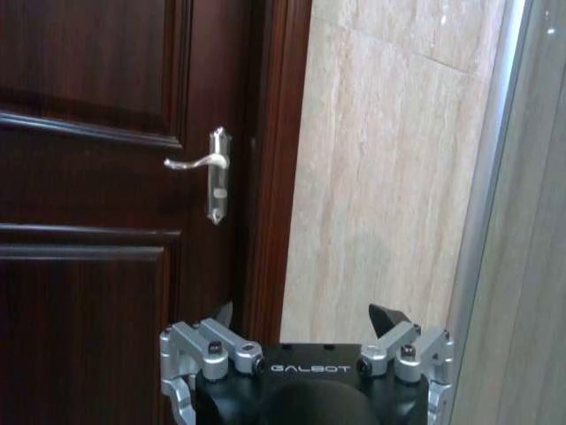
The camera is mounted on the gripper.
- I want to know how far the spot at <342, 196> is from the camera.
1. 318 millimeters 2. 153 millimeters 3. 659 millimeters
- 3
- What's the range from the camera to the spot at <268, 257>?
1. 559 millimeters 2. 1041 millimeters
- 1
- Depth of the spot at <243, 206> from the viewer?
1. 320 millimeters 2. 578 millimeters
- 2
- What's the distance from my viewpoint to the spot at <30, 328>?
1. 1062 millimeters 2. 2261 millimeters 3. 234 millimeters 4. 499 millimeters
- 4
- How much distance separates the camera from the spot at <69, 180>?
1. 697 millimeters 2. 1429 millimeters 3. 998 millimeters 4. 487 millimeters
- 4
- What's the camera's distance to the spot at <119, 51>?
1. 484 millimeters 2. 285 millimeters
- 1
